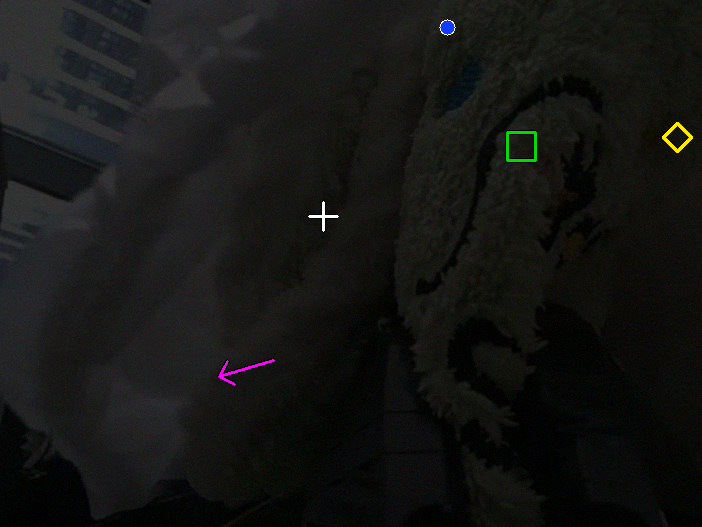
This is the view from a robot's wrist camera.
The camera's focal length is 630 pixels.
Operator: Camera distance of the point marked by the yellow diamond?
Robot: about 7 centimeters
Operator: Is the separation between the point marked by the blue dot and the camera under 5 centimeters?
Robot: no
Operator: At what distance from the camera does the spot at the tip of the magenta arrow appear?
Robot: about 8 centimeters
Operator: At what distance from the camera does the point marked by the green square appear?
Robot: about 6 centimeters
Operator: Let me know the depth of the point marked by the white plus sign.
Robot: about 8 centimeters
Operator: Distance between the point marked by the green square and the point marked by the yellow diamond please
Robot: about 2 centimeters
